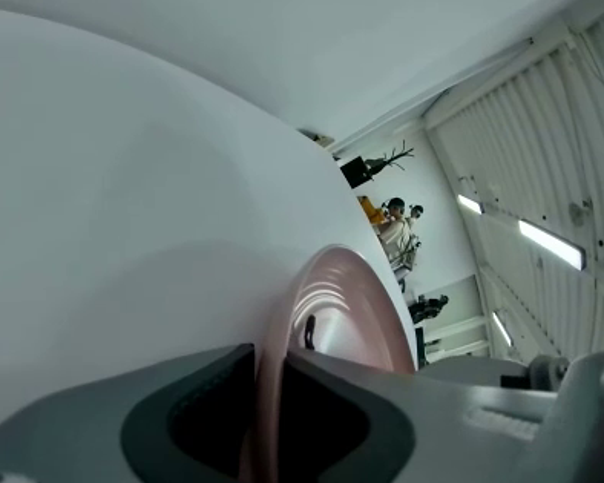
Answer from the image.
Query: When you look at this picture and think about how far things are from the camera, which would you say is nearer, point (201, 385) or point (353, 204)?
Result: point (201, 385)
Query: Say which is nearer to the lens: point (138, 345) or point (189, 170).
Result: point (138, 345)
Query: What's the z-distance of point (281, 232) from the camera? [cm] Roughly is fine.
Result: 22 cm
Query: Nearer to camera: point (181, 74), or point (65, 358)?
Result: point (65, 358)
Query: Tell me how far it is between point (281, 232) and point (138, 345). [cm] Roughly is fine.
Result: 16 cm
Query: how far apart point (181, 74) and point (189, 170)
[cm] Roughly is fine.
Result: 12 cm
Query: dist point (65, 358) to point (201, 385)? [cm] Roughly is fine.
Result: 5 cm
